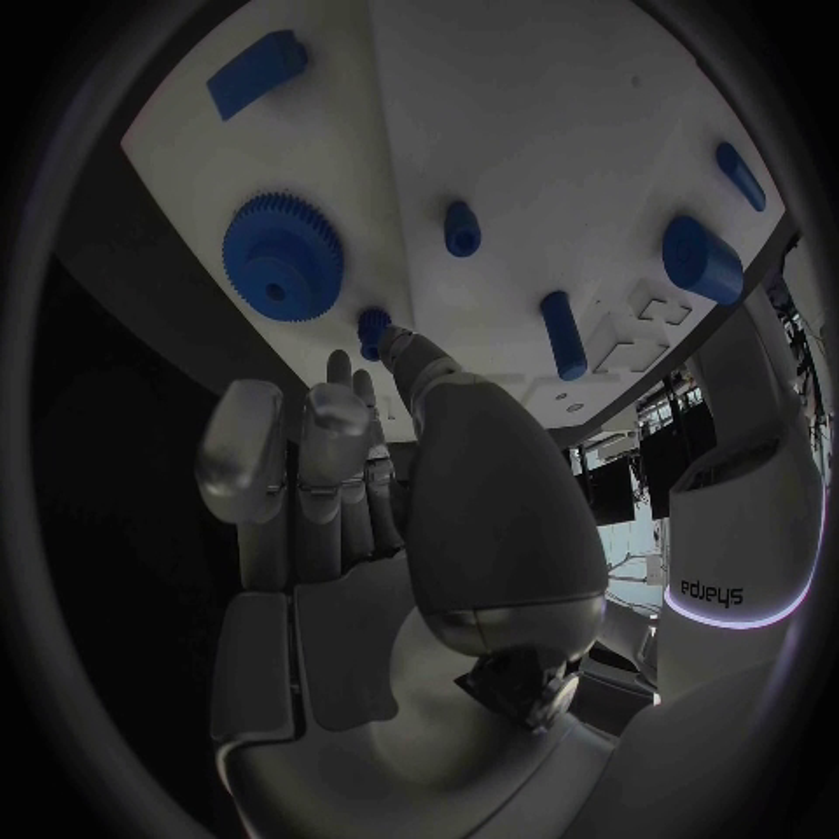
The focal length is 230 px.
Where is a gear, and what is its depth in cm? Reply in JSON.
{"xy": [278, 250], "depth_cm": 7.8}
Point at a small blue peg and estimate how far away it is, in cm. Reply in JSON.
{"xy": [371, 324], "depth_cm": 13.2}
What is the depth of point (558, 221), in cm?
7.3
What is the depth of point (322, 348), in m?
0.167
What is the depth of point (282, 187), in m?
0.069
